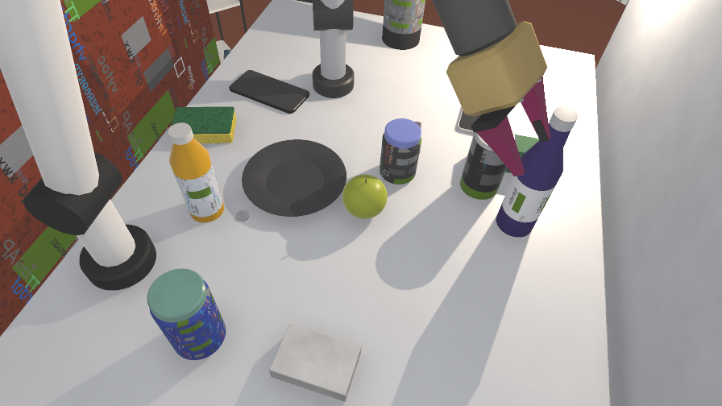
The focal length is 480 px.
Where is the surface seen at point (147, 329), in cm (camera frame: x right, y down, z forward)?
(-29.1, 17.2, 65.0)

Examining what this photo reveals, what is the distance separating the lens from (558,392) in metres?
0.615

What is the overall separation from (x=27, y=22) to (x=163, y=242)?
0.423 meters

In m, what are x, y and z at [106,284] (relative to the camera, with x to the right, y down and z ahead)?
(-0.355, 0.114, 0.667)

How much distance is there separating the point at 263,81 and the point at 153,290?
0.561 meters

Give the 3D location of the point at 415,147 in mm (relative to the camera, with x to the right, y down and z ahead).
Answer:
(88, -90, 769)

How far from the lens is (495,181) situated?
777mm

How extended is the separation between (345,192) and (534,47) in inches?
17.30

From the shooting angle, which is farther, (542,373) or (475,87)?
(542,373)

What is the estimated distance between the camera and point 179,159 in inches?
26.11

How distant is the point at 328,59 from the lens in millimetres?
918

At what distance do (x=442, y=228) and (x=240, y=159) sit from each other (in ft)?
1.238

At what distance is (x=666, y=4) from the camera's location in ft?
2.617

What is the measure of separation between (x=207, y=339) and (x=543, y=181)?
0.492 metres

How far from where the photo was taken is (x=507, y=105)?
336 millimetres

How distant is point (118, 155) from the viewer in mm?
1102

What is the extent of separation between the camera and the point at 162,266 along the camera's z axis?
2.336 feet

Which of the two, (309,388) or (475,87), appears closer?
(475,87)

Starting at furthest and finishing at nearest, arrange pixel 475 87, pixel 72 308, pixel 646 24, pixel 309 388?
1. pixel 646 24
2. pixel 72 308
3. pixel 309 388
4. pixel 475 87

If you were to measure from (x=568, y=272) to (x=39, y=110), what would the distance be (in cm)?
70.4

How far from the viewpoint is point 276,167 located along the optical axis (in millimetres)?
841

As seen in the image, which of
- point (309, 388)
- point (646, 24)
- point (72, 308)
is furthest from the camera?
point (646, 24)
